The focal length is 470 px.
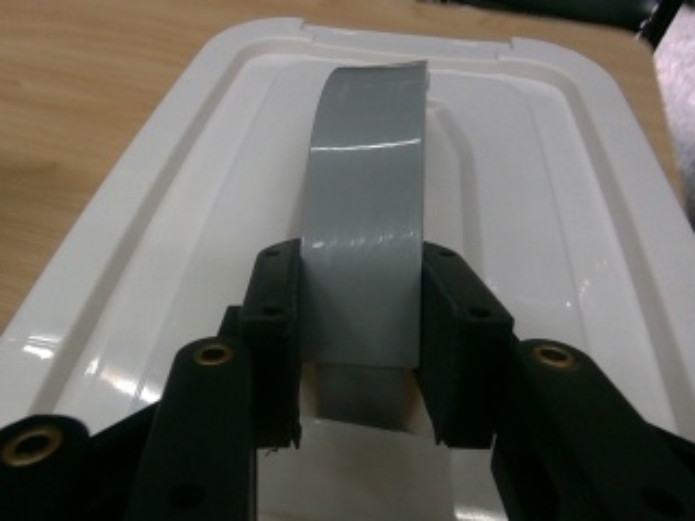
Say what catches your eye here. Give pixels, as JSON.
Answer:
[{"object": "white lid", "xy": [546, 196]}, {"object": "grey strap handle", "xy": [363, 248]}]

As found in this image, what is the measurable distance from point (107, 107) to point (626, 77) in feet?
1.073

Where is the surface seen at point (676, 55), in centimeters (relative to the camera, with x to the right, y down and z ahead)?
(102.5, -64.4, 156.5)

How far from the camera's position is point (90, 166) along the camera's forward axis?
24.2cm

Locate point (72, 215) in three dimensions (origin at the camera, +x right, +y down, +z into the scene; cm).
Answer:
(-13.5, -2.2, 21.9)

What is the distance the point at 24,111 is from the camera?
0.871 ft

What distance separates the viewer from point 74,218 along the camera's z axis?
0.718 feet

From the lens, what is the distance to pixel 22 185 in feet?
0.754

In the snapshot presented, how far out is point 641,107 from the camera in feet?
0.978

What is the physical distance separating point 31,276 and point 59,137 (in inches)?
3.88

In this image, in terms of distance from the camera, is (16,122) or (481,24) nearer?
(16,122)

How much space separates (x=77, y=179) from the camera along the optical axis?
0.772 feet

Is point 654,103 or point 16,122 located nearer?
point 16,122

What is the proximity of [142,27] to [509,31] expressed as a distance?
0.870 feet

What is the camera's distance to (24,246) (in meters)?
0.207

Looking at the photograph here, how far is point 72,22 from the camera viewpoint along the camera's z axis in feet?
1.082

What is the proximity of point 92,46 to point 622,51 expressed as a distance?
36.4cm
